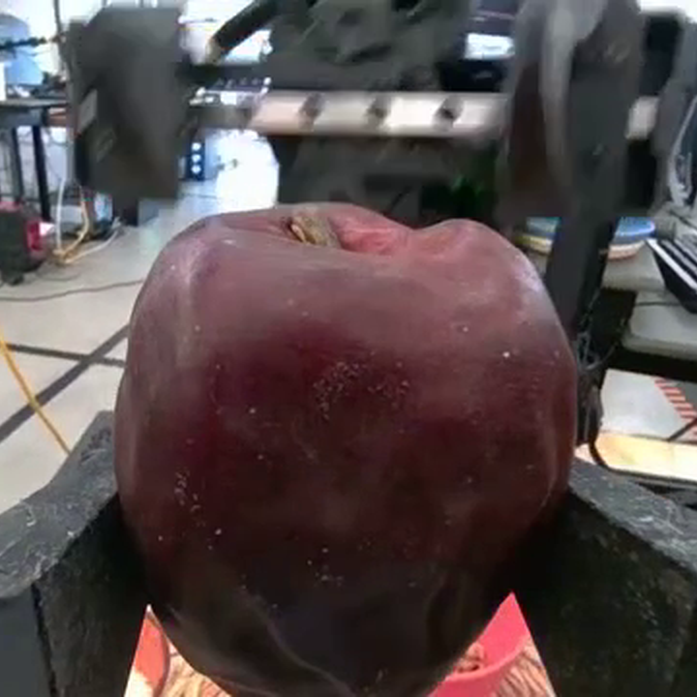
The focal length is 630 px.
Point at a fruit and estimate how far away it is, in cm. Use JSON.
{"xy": [347, 405], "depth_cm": 7.0}
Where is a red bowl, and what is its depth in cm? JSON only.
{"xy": [506, 636], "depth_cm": 39.8}
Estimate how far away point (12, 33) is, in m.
3.84
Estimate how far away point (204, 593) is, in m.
0.08
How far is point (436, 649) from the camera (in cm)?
8.1
